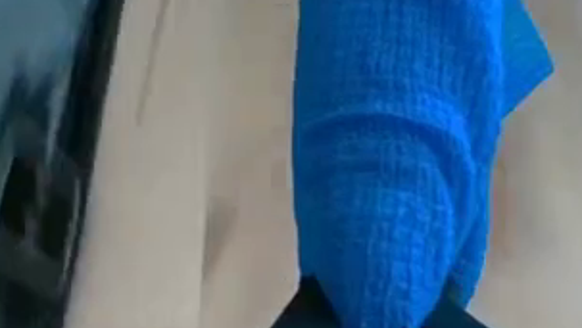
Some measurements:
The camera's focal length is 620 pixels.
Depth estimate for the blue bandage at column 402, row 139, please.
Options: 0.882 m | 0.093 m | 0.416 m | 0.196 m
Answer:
0.093 m
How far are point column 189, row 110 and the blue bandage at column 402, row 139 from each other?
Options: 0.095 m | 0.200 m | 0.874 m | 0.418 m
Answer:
0.200 m
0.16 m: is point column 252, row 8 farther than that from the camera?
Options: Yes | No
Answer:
Yes
